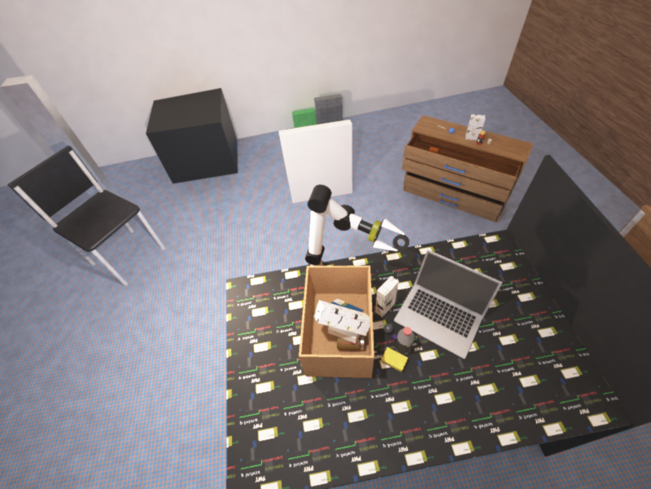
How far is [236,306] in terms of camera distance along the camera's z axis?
1628 millimetres

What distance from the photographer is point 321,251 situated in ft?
5.156

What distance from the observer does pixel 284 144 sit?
8.487 feet

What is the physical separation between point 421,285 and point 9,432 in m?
2.486

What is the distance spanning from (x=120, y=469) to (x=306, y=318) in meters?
1.477

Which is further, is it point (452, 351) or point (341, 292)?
point (341, 292)

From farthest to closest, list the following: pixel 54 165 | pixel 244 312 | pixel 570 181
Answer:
pixel 54 165 → pixel 244 312 → pixel 570 181

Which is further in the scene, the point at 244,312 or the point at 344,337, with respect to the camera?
the point at 244,312

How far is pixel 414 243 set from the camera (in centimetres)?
271.8

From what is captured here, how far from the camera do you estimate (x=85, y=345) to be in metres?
2.373

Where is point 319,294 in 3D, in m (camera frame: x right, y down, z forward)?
(-0.028, 0.230, 1.636)

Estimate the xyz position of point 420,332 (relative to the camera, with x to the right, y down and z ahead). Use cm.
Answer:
(39.5, 36.5, 148.6)

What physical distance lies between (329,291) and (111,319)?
5.781ft

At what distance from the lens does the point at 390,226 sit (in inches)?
54.17

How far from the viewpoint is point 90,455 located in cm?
197.1

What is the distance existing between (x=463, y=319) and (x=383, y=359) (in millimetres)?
392

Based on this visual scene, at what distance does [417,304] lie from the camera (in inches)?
61.58

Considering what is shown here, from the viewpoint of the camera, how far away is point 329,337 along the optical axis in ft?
4.946

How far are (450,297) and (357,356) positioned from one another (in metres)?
0.561

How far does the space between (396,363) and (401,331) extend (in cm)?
13.9

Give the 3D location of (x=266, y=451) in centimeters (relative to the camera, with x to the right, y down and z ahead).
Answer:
(-20.9, 73.4, 126.4)

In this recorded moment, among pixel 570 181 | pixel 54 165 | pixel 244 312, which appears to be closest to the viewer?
pixel 570 181
